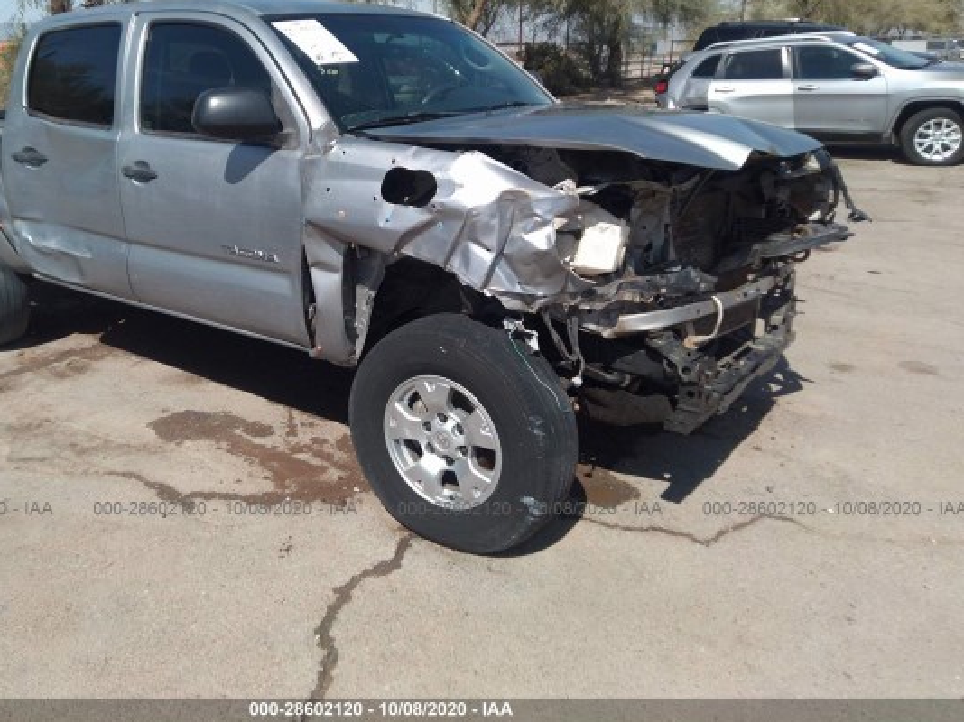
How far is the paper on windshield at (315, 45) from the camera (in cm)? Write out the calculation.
Edge pixels: (271, 23), (359, 61)
True size ~ 41.3 cm
Apparent size = sqrt((359 - 271)**2 + (61 - 23)**2) = 96 px
Focal length ~ 910 px
Distance from the camera = focal length * true size / apparent size = 910 * 41.3 / 96 = 391.5 cm
